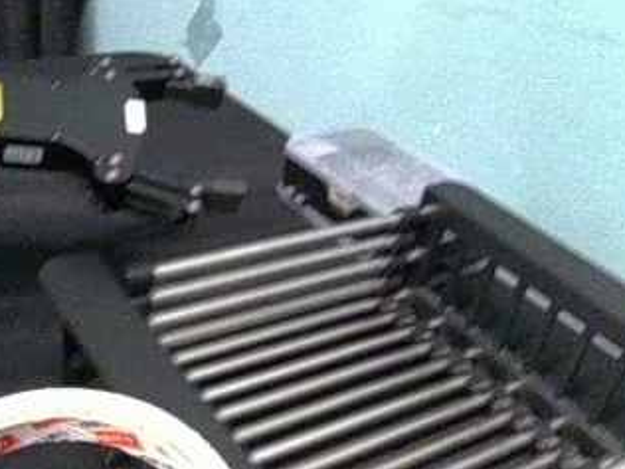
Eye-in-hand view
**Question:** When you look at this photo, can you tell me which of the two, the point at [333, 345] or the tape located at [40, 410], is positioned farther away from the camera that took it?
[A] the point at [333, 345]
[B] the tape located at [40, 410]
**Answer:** [A] the point at [333, 345]

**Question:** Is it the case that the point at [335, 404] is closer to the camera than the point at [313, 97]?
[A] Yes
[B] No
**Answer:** [A] Yes

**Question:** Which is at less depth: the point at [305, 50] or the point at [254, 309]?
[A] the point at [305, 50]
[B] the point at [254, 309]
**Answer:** [B] the point at [254, 309]

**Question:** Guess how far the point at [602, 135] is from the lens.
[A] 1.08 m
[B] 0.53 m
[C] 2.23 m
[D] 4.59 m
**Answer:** [B] 0.53 m

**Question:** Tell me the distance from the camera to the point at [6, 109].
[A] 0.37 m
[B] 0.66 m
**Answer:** [A] 0.37 m

